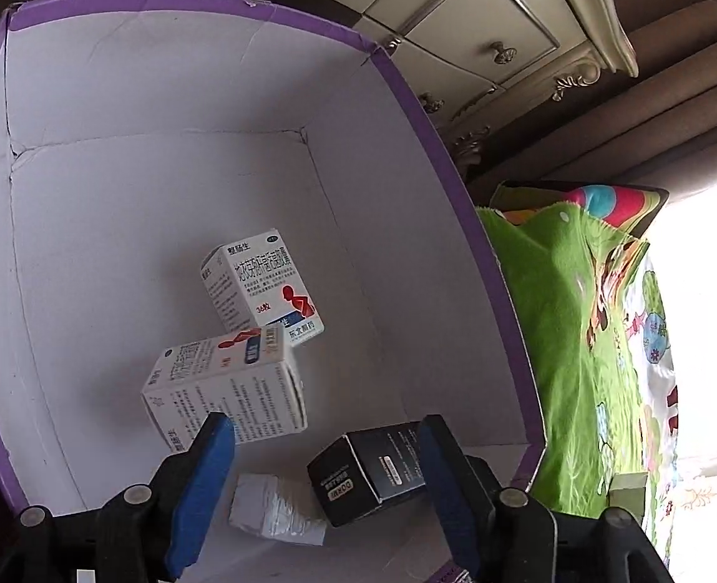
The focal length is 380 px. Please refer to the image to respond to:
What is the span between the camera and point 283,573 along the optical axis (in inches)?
6.53

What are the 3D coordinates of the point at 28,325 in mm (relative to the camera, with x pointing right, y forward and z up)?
(-174, 148, -15)

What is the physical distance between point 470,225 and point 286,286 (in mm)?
117

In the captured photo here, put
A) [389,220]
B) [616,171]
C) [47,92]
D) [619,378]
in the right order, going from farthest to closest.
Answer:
[616,171] → [619,378] → [389,220] → [47,92]

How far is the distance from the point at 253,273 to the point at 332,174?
0.436 feet

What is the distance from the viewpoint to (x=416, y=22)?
0.279 metres

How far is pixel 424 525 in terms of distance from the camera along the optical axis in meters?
0.186

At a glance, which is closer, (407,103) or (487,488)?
(487,488)

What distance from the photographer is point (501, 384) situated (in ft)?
0.751

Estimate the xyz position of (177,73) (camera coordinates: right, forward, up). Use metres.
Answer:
(-0.107, 0.192, 0.138)

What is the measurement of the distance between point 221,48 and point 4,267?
176 mm

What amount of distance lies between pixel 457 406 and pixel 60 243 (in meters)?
0.277

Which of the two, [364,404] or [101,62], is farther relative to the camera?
[364,404]

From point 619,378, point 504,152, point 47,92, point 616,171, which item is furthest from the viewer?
point 504,152

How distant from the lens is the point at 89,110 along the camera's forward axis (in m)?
0.173

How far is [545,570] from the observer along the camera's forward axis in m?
0.051

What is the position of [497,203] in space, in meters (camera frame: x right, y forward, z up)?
(0.207, 0.535, 0.132)

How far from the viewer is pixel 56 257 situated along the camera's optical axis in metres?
0.168

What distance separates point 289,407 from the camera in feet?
0.483

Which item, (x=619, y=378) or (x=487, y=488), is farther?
(x=619, y=378)

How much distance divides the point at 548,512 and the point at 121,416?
0.196 m

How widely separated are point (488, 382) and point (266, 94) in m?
0.253

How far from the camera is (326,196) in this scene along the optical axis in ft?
1.013
